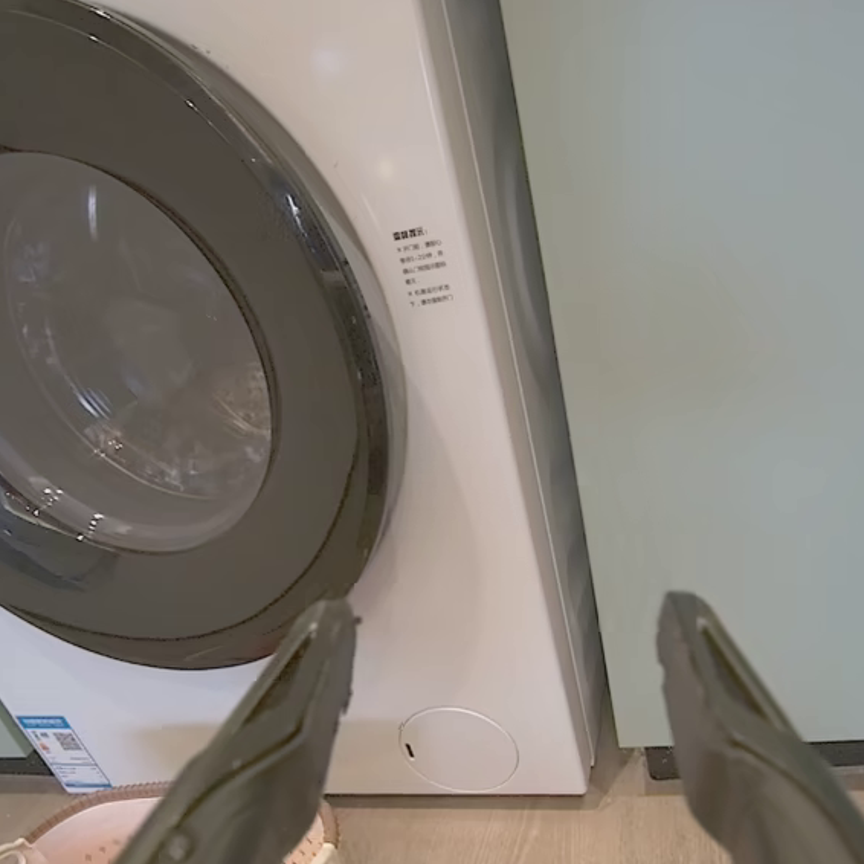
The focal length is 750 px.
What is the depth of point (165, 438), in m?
0.596
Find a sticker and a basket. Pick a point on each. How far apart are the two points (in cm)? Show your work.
Sticker: at (422, 255), depth ≈ 46.4 cm
Basket: at (63, 854), depth ≈ 62.2 cm
Gap in the image plane ≈ 55.3 cm
Depth gap = 62.2 − 46.4 = 15.8 cm
Straight-line distance = √(gap in the image plane² + depth gap²) = √(55.3² + 15.8²) = 57.5 cm
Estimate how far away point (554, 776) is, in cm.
68.6
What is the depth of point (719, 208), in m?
0.434
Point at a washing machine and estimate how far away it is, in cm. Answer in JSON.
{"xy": [104, 186], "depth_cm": 48.8}
